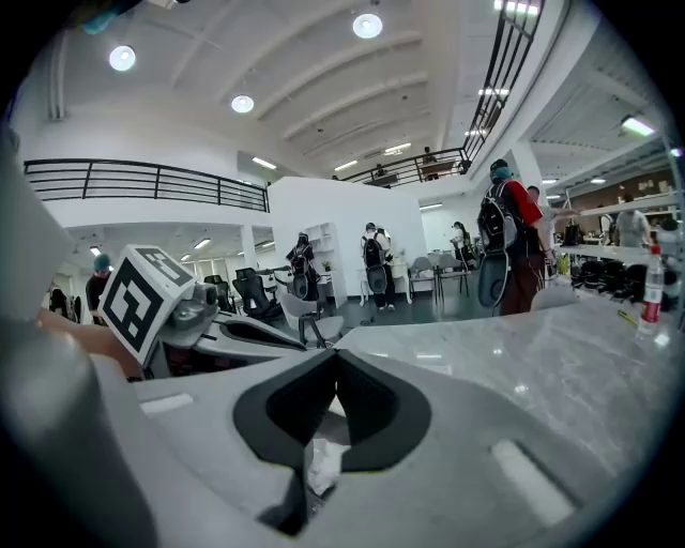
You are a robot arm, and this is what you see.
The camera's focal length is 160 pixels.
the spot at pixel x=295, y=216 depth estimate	387.4 cm
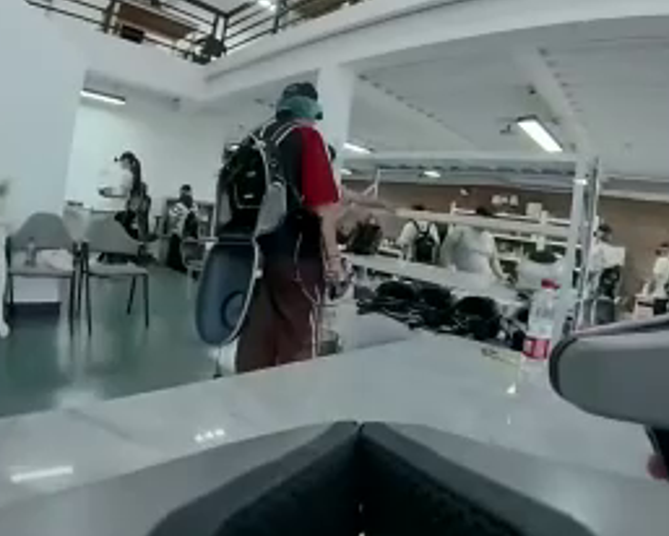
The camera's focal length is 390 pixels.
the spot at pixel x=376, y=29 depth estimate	271.1 cm
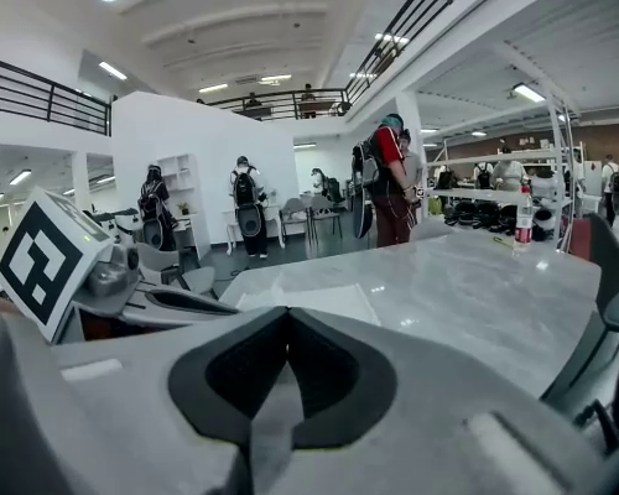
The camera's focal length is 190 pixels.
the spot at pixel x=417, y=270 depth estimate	55.5 cm
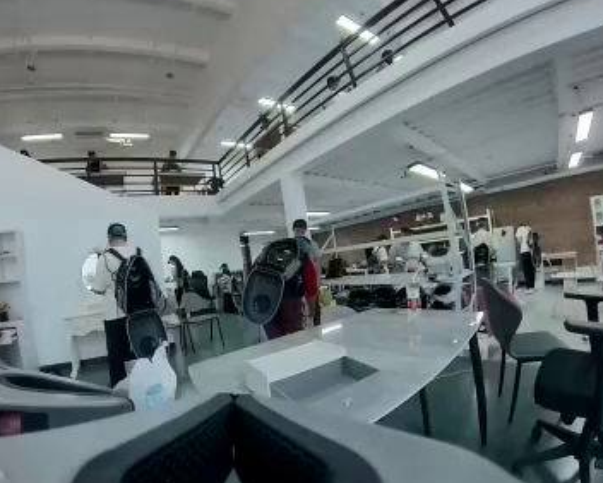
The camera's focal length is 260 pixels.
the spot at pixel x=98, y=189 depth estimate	275.2 cm
